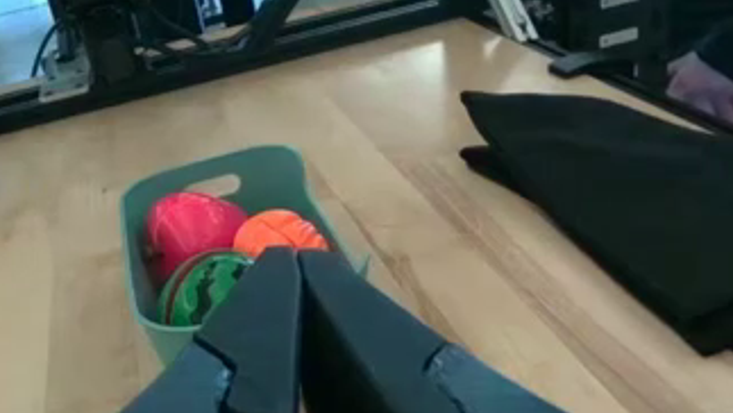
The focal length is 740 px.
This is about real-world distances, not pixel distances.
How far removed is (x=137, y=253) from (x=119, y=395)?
7.5cm

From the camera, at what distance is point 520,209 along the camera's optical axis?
1.461 feet

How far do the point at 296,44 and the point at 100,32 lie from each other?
0.196 meters

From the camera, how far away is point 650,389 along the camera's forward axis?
12.61 inches

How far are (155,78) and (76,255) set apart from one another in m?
0.292

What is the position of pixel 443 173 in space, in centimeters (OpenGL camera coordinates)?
(4.8, 2.2, -49.4)

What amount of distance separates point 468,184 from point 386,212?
0.056m

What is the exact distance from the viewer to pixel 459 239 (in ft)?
1.398

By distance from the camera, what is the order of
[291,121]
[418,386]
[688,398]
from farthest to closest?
[291,121], [688,398], [418,386]

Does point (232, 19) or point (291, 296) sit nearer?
point (291, 296)

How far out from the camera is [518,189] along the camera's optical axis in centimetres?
46.5

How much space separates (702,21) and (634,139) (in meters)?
0.490

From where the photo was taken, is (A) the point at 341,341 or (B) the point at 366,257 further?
(B) the point at 366,257

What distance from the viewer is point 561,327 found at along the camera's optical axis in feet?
1.166

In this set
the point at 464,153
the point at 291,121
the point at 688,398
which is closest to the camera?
the point at 688,398

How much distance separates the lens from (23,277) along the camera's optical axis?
0.441m

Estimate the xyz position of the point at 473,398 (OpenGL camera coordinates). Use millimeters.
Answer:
(9, -17, -67)

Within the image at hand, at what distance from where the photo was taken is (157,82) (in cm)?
70.3

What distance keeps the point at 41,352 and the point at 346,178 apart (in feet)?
0.742

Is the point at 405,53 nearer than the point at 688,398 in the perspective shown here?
No

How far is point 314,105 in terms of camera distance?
0.625 meters

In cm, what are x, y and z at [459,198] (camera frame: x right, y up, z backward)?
(5.4, 0.5, -46.6)

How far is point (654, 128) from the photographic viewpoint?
19.02 inches
